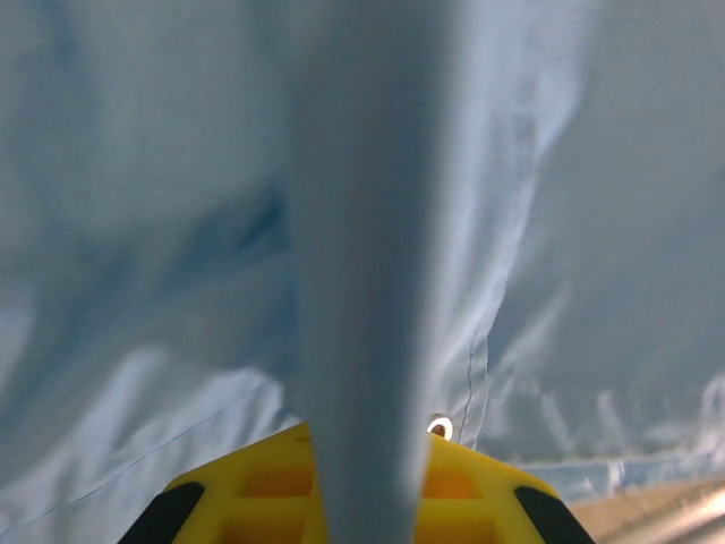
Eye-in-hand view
(1) Along the viewing direction, how far away is the point at <492, 178>? Measure in millimetres.
Solution: 167 mm.
(2) What's the camera's distance to the point at <494, 273>? Measure in millimetres.
Solution: 174 mm.
(3) Pick the farther one: the point at <440, 243> or the point at <82, 99>.
Solution: The point at <440, 243>.
